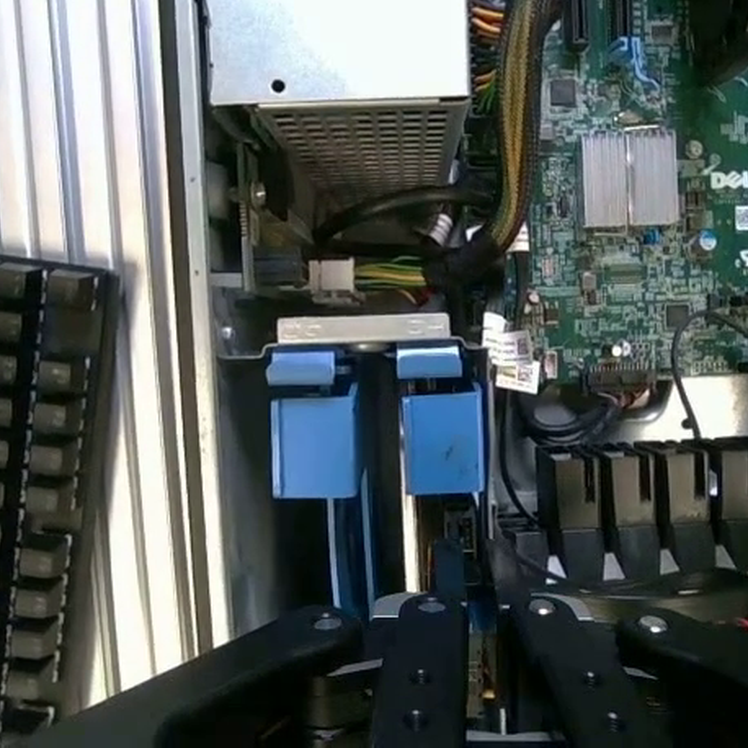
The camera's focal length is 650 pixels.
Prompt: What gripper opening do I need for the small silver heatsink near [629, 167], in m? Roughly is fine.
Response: ~0.04 metres.

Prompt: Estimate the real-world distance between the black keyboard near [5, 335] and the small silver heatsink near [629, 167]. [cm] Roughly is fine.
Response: ~29 centimetres.

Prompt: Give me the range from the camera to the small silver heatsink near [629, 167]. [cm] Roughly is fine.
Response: ~29 centimetres.

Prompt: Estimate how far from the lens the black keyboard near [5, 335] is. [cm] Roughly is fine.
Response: ~29 centimetres.

